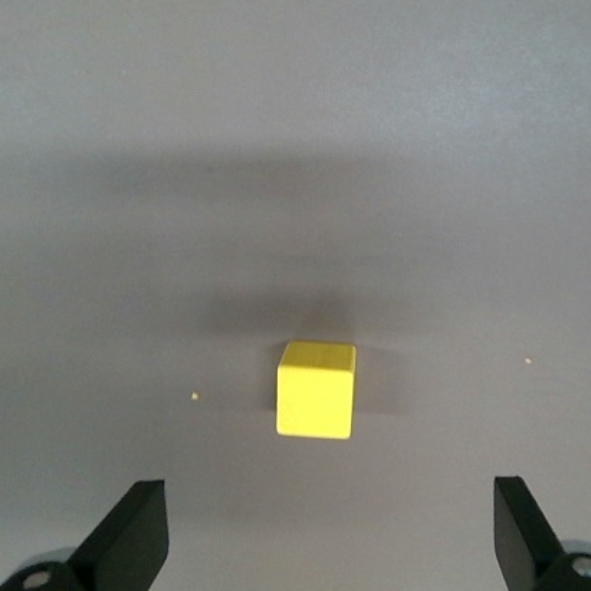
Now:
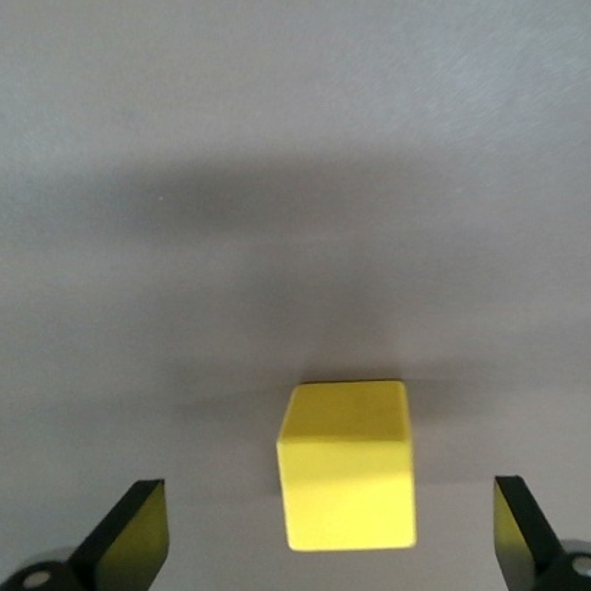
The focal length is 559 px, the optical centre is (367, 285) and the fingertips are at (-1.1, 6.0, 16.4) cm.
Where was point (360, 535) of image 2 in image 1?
[319, 427]
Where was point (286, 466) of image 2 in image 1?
[281, 381]
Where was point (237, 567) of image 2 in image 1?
[238, 453]
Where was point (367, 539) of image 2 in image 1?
[323, 430]
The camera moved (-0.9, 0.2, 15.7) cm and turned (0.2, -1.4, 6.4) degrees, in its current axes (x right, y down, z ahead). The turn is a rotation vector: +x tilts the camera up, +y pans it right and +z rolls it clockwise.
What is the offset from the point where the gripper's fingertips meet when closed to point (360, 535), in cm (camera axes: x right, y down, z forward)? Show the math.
Same point in image 1: (319, 427)
Lens distortion: small
Corrected for the turn = (319, 427) rotated by (-0.2, 1.4, -6.4) degrees = (349, 433)
Disparity in y = 433 − 535 = -102 px
Pixels from centre = 433 − 285 = 148 px
Depth = (focal length × move down − pixels from centre × move ahead) / disparity = (559 × 0.2 − 148 × 15.7) / (-102) = (111.8 − 2323.6) / (-102) = -2211.8 / (-102) = 21.7 cm
Right of the camera = (x − centre x) × depth / focal length = (360 − 367) × 21.7 / 559 = -0.3 cm
Down from the camera = (y − centre y) × depth / focal length = (535 − 285) × 21.7 / 559 = 9.7 cm
Offset = (right, down, depth) − fingertips = (-0.3, 9.7, 21.7) − (-1.1, 6.0, 16.4) = (0.8, 3.7, 5.3) cm
Is that point where the fingertips would close? no
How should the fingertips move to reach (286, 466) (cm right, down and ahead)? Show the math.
Same point in image 1: (281, 381)
Lens distortion: small
Corrected for the turn = (281, 381) rotated by (-0.2, 1.4, -6.4) degrees = (306, 391)
Disparity in y = 391 − 466 = -75 px
Pixels from centre = 391 − 285 = 106 px
Depth = (focal length × move down − pixels from centre × move ahead) / disparity = (559 × 0.2 − 106 × 15.7) / (-75) = (111.8 − 1664.2) / (-75) = -1552.4 / (-75) = 20.7 cm
Right of the camera = (x − centre x) × depth / focal length = (286 − 367) × 20.7 / 559 = -3.0 cm
Down from the camera = (y − centre y) × depth / focal length = (466 − 285) × 20.7 / 559 = 6.7 cm
Offset = (right, down, depth) − fingertips = (-3.0, 6.7, 20.7) − (-1.1, 6.0, 16.4) = (-1.9, 0.7, 4.3) cm
Is that point where the fingertips would close? no
